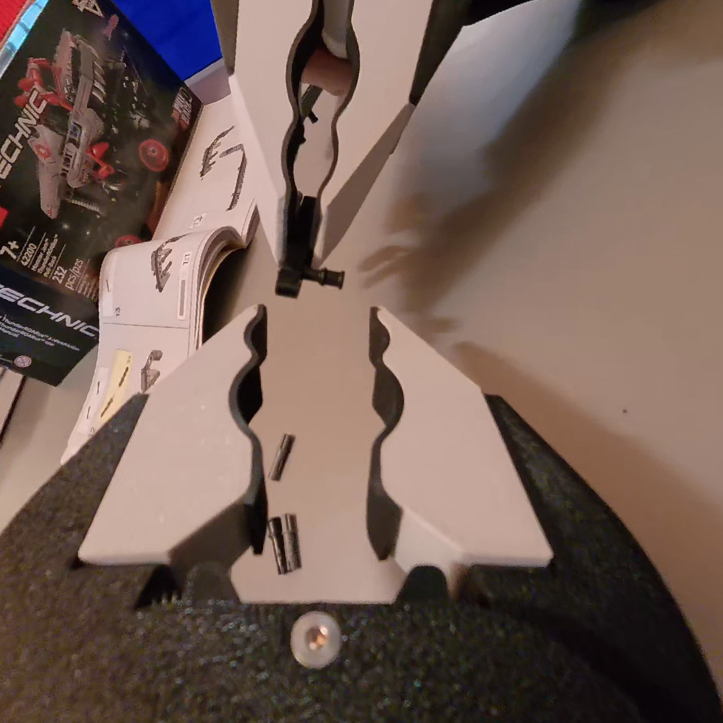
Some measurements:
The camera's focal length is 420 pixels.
Q1. I want the one farther from the camera, the point at (77, 84) or the point at (312, 219).
Options: the point at (312, 219) | the point at (77, 84)
A1. the point at (77, 84)

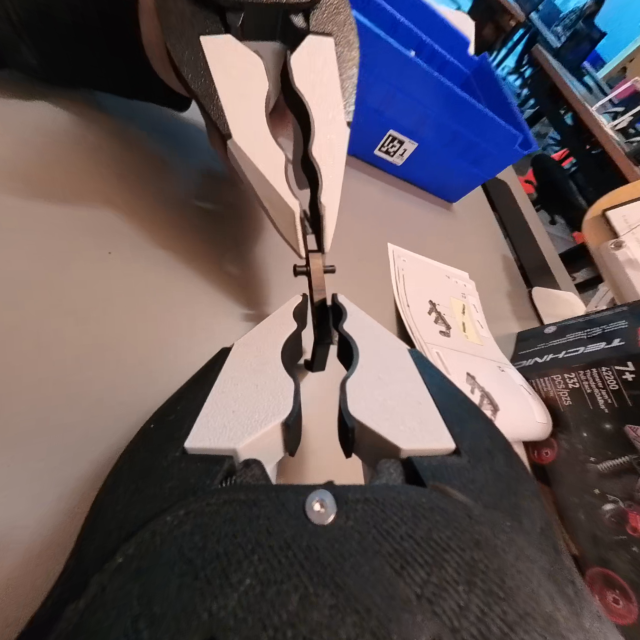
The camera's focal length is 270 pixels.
Q2. I want the one farther from the camera, the point at (475, 13) or the point at (402, 154).
Options: the point at (475, 13) | the point at (402, 154)
A2. the point at (475, 13)

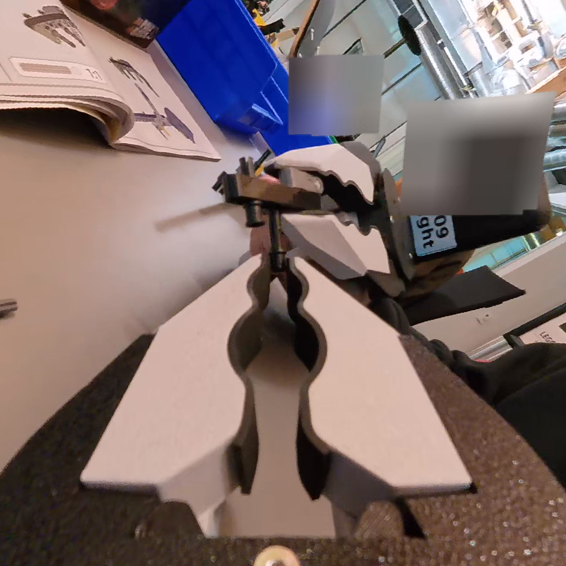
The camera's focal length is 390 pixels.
Q3. I want the one farther from the camera, the point at (79, 216) or the point at (464, 391).
Options: the point at (464, 391) | the point at (79, 216)
A3. the point at (79, 216)

